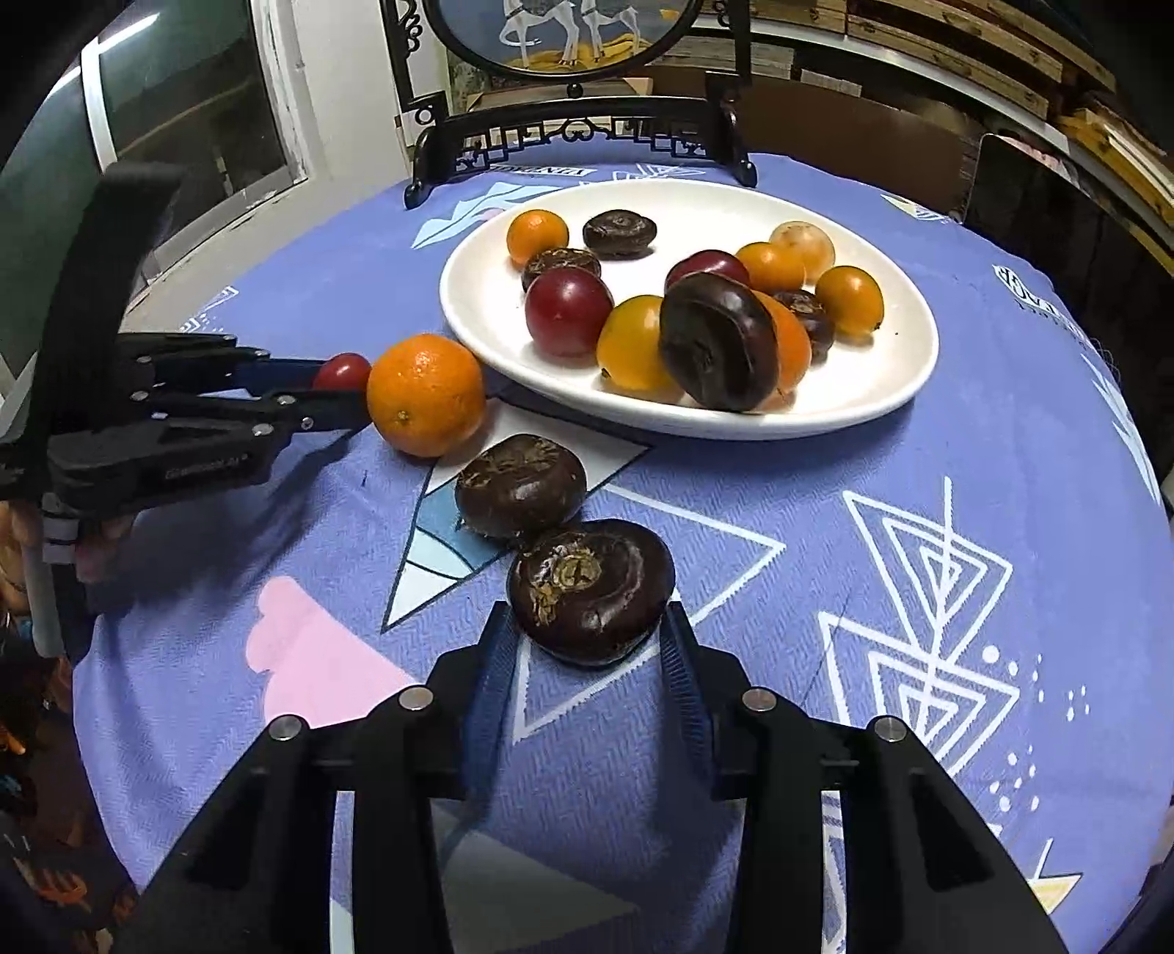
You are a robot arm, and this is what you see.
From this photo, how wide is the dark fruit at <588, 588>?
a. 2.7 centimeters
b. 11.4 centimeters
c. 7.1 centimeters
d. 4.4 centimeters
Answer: d. 4.4 centimeters
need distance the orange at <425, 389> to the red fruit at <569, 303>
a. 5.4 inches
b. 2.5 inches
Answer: b. 2.5 inches
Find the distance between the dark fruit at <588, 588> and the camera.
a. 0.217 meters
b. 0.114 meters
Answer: b. 0.114 meters
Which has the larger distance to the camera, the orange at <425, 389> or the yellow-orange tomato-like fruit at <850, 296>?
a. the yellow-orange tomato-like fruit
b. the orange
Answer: a. the yellow-orange tomato-like fruit
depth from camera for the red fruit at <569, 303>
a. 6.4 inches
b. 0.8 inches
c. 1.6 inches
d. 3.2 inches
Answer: a. 6.4 inches
